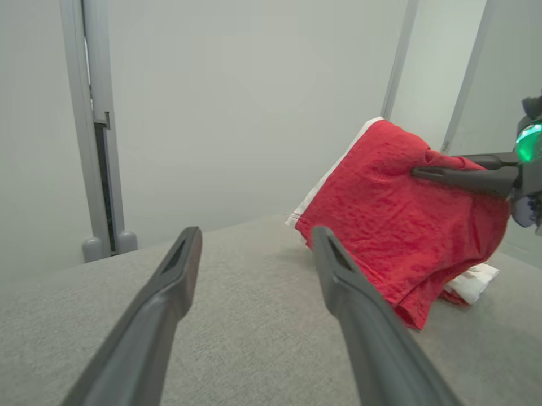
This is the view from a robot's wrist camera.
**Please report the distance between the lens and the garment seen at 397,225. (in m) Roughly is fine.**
0.28 m

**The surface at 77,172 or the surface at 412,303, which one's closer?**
the surface at 412,303

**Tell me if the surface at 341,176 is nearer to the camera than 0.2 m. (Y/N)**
N

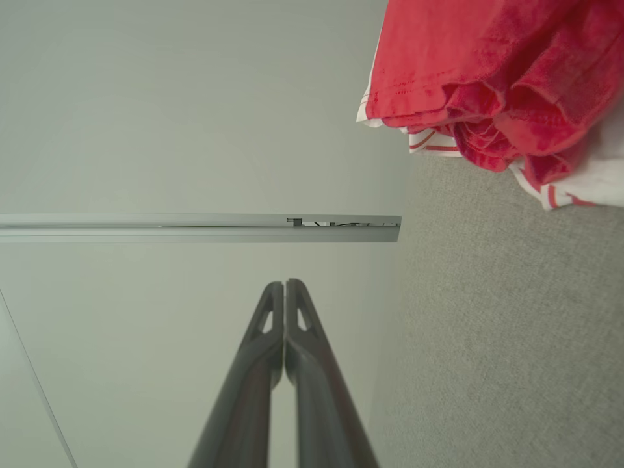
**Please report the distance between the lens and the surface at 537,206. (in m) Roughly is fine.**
0.19 m

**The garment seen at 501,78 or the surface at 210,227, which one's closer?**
the garment seen at 501,78

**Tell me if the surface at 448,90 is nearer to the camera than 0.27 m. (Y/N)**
Y

